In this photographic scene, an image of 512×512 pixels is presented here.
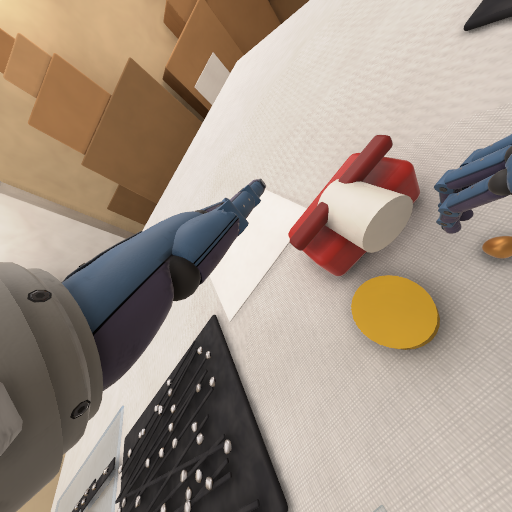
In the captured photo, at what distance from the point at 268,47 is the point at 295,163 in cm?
145.2

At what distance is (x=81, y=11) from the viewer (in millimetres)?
2223

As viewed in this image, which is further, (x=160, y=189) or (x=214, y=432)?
(x=160, y=189)

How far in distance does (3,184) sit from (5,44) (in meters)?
1.645

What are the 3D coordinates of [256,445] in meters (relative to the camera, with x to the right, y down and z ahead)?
(0.001, 0.384, 0.381)

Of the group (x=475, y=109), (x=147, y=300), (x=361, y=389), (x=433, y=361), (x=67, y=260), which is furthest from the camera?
(x=67, y=260)

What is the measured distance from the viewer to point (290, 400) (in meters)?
0.384

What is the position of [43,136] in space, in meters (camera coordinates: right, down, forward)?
(-2.892, -1.626, 2.559)

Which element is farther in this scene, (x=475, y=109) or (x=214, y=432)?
(x=214, y=432)

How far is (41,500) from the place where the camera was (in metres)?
1.634

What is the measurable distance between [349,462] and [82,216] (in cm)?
417.8

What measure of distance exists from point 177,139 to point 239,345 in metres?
2.980

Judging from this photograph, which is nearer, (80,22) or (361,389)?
(361,389)

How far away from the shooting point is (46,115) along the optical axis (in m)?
2.047

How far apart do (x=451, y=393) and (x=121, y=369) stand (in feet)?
1.237

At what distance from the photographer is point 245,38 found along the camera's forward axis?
2556 mm

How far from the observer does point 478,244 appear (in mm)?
275

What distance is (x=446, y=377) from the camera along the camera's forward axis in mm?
252

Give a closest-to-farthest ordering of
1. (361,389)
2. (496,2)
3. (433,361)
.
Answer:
(433,361) < (361,389) < (496,2)

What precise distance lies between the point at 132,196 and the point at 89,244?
1.050m

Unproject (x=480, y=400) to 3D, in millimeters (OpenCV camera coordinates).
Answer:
(272, 175, 227)

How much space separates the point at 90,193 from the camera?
3061 mm

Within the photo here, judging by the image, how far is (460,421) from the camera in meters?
0.232
